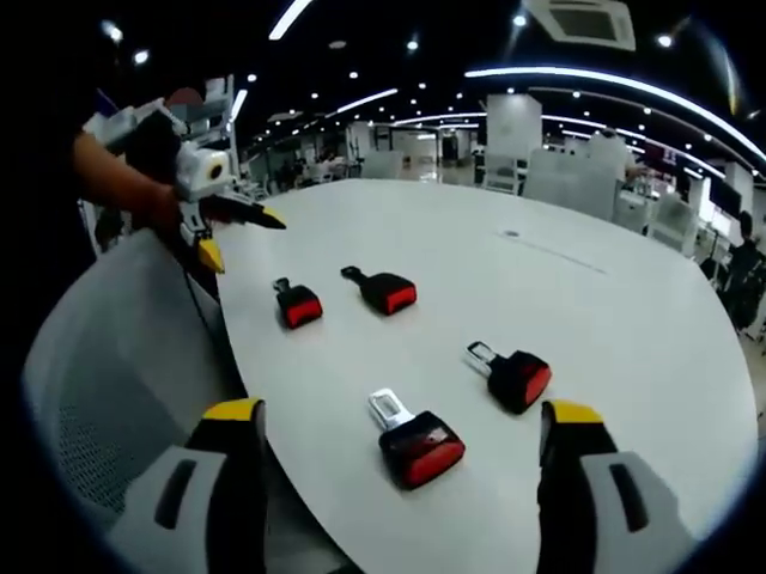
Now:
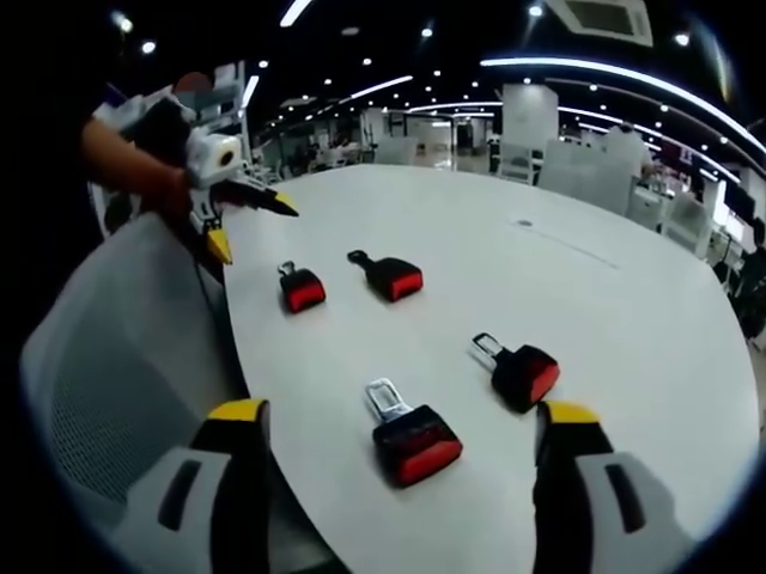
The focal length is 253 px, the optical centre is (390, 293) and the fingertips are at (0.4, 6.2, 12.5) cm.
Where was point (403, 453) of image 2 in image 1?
[409, 457]
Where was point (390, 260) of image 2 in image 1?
[384, 275]
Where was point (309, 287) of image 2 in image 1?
[306, 303]
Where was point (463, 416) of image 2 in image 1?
[464, 420]
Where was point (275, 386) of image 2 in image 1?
[278, 400]
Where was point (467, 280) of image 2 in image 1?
[458, 291]
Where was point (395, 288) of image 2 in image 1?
[390, 302]
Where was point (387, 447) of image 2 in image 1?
[393, 453]
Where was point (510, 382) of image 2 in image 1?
[505, 386]
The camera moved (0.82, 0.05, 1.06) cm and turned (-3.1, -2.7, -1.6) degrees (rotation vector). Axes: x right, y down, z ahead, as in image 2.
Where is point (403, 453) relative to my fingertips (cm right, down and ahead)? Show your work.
Match in image 1: (409, 457)
Lens distortion: too large to triangulate
Depth by eye ≈ 13.4 cm
Right of the camera ≈ 0.8 cm
Down from the camera ≈ 9.9 cm
From the fingertips = (right, down, depth) − fingertips = (0.8, 9.9, 13.4) − (0.4, 6.2, 12.5) = (0.4, 3.7, 0.9) cm
Between the fingers? no
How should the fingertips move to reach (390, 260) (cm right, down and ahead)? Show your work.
Match in image 1: (384, 275)
Lens distortion: small
Without the rotation = (384, 275) rotated by (3.1, 2.7, 1.6) degrees = (397, 261)
Parallax in x = 397 − 390 = 7 px, too small to triangulate
Depth by eye ≈ 34.1 cm
Right of the camera = (x − centre x) × depth ÷ focal length = (390 − 390) × 34.1 ÷ 253 = 0.0 cm
Down from the camera = (y − centre y) × depth ÷ focal length = (260 − 293) × 34.1 ÷ 253 = -4.4 cm
From the fingertips = (right, down, depth) − fingertips = (0.0, -4.4, 34.1) − (0.4, 6.2, 12.5) = (-0.4, -10.6, 21.6) cm
Between the fingers? no
